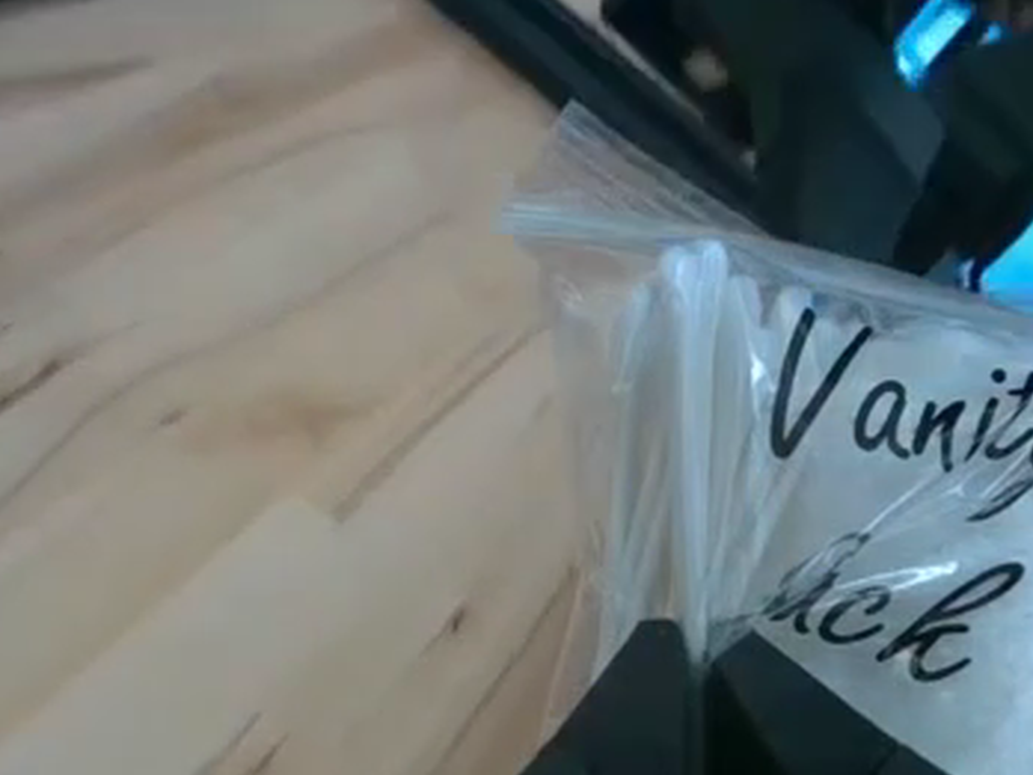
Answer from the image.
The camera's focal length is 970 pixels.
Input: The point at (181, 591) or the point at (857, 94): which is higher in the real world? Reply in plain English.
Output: The point at (857, 94) is higher.
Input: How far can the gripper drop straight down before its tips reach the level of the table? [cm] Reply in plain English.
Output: The tips are 20.5 centimeters up.
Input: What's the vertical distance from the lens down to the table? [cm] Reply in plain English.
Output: The camera is at 28.6 centimeters.
